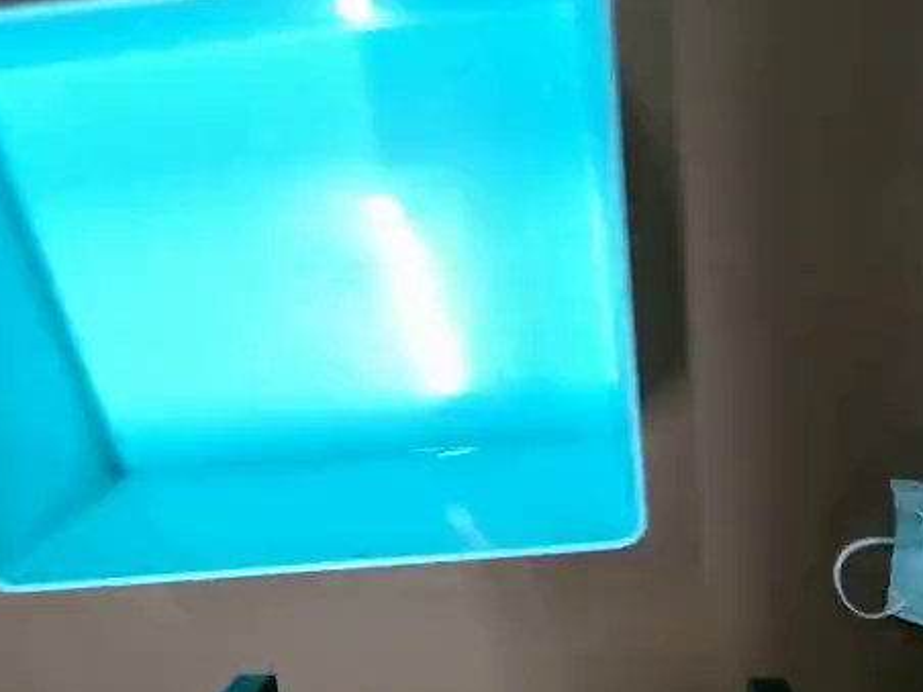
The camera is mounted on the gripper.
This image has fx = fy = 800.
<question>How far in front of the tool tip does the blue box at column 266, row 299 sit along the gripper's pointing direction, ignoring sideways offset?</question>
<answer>10.7 in</answer>
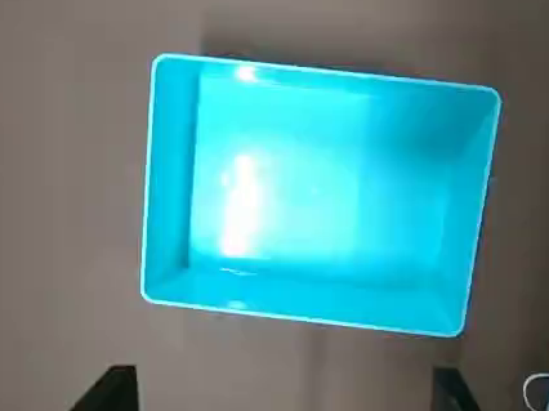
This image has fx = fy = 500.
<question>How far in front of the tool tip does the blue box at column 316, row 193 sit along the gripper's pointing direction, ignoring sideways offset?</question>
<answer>16.7 in</answer>
